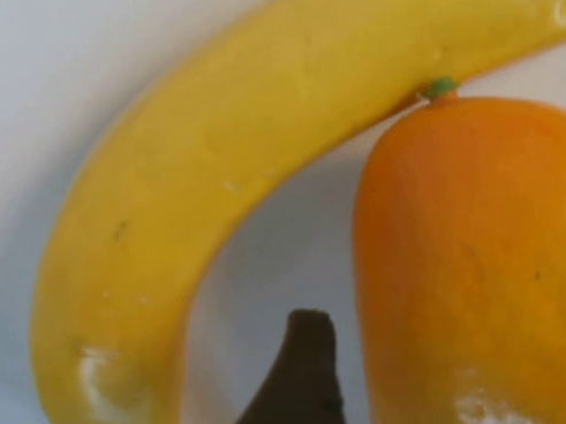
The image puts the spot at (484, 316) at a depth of 0.108m.
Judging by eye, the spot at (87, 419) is 0.156m from the camera.
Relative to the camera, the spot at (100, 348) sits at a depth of 0.150m.
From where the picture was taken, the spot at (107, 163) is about 0.144m away.
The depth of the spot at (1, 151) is 0.176m.
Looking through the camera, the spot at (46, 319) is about 0.151m away.
